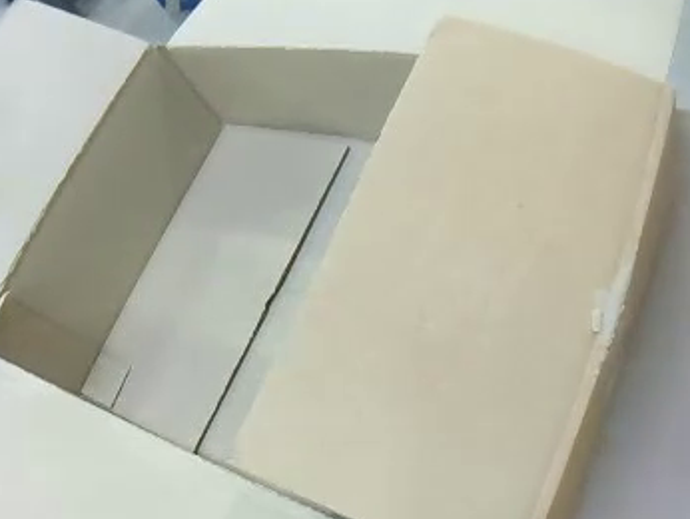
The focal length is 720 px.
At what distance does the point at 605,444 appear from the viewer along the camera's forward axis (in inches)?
14.16

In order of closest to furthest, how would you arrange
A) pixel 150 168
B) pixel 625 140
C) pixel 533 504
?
pixel 533 504 → pixel 625 140 → pixel 150 168

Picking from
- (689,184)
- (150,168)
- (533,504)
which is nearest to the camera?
(533,504)

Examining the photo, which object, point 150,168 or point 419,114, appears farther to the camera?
point 150,168

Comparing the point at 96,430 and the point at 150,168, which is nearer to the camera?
the point at 96,430

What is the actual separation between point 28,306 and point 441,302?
292 mm

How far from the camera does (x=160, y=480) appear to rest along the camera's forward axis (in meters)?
0.33

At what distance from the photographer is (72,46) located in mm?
488

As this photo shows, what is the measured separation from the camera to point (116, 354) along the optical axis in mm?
508

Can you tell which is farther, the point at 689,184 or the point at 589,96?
the point at 689,184

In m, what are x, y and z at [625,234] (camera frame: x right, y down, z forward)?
(0.119, -0.013, 0.293)

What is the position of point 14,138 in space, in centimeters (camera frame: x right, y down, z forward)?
(-22.5, -8.8, 45.8)

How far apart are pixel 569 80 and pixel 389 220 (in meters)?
0.11

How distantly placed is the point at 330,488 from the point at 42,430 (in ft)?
0.62

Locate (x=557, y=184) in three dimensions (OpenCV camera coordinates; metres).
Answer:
(0.093, -0.034, 0.307)

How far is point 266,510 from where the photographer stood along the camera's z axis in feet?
0.99

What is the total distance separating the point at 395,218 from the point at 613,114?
0.378ft

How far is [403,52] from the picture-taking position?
1.354ft

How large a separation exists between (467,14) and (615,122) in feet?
0.45

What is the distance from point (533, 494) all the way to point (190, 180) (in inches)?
15.40

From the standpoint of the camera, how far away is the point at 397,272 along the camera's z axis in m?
0.30

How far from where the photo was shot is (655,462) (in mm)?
345

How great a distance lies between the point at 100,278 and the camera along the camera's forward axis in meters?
0.50
